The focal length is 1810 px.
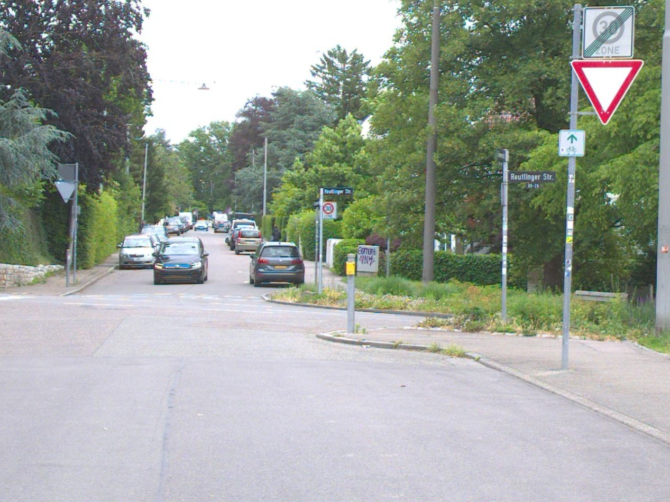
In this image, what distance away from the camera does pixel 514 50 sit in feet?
190

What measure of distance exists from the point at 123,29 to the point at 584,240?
2346 cm

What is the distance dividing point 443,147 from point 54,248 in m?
23.6

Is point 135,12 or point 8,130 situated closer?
point 8,130

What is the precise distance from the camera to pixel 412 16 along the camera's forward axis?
6035cm

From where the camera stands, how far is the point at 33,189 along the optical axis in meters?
65.3

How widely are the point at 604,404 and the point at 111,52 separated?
5857 cm

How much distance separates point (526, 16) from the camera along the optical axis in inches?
2214

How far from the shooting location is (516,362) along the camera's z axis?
22453 millimetres

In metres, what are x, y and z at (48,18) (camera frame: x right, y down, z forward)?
(-11.37, -9.19, 72.17)

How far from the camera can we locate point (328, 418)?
15264mm

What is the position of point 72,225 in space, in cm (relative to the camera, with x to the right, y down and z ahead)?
(-1134, -108, 7841)

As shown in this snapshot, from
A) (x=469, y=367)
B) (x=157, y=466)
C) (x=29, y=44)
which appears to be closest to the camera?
(x=157, y=466)

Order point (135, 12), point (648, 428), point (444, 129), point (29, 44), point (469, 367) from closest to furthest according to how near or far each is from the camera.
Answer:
point (648, 428) < point (469, 367) < point (444, 129) < point (29, 44) < point (135, 12)

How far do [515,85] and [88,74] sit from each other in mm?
21906

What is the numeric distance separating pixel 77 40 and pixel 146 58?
310 cm

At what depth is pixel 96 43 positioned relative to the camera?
77.2 meters

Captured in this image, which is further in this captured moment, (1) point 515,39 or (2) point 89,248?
(2) point 89,248

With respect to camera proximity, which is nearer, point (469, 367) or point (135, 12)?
point (469, 367)

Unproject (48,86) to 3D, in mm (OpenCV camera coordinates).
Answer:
(-11195, -6375, 70904)

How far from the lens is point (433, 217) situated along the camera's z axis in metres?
62.9

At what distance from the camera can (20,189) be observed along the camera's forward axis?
65320 mm

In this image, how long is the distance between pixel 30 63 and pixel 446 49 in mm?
20602
